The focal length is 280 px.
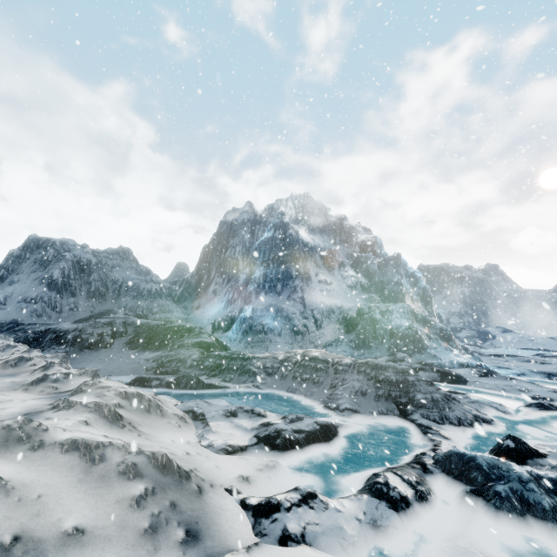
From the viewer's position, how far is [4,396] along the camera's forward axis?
22.3 ft

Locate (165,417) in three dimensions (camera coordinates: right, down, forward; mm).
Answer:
(-3005, 3701, 7426)

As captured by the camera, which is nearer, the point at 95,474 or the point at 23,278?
the point at 95,474

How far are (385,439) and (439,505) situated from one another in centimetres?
308

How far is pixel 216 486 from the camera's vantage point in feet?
15.4

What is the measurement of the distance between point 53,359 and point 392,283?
39.7 meters

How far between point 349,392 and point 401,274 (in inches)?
1431

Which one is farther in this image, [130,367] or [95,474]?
[130,367]

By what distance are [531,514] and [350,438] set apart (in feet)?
13.0

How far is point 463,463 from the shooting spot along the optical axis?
19.3ft

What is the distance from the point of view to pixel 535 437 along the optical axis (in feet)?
28.3

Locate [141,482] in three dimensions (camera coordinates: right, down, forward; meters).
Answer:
(-1.94, 2.89, 3.95)

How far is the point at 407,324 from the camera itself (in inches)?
990

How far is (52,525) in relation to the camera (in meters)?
3.01

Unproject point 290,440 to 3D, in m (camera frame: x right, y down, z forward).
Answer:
(0.29, 3.97, 6.81)

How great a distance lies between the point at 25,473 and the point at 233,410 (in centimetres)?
548

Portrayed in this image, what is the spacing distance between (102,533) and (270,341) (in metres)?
20.8

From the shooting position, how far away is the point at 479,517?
15.7 ft

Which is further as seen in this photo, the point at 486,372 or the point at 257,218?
the point at 257,218

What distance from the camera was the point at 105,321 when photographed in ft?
64.0

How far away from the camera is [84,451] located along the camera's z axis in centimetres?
415

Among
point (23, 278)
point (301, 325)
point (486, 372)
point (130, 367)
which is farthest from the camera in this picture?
point (23, 278)

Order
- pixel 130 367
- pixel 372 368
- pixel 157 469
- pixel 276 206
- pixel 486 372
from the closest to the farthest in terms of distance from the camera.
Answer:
pixel 157 469, pixel 372 368, pixel 130 367, pixel 486 372, pixel 276 206
